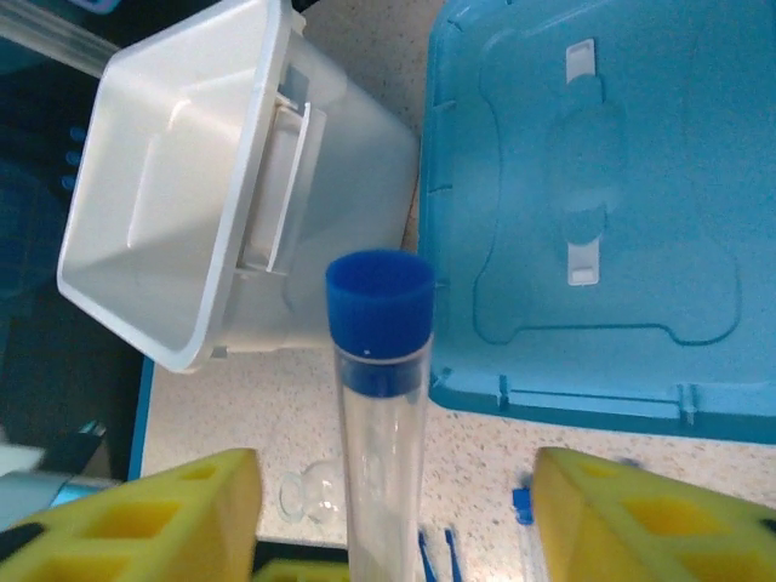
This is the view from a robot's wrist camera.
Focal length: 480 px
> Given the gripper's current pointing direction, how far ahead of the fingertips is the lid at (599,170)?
About 0.232m
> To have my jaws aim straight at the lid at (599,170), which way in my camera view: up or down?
Up
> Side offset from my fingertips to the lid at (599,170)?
Right 0.129m
